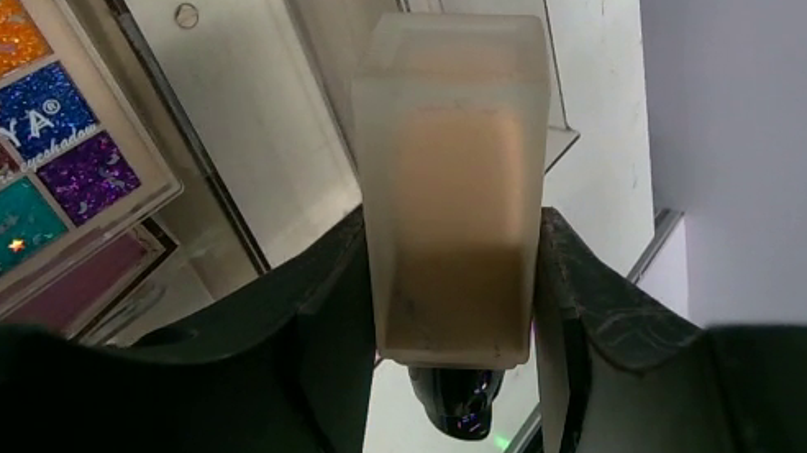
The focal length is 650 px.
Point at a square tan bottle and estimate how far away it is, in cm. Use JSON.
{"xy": [448, 89], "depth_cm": 10.0}
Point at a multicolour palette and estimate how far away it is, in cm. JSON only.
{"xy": [64, 168], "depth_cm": 14.7}
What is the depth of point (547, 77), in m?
0.104
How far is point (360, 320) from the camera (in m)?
0.112
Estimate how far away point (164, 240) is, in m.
0.189
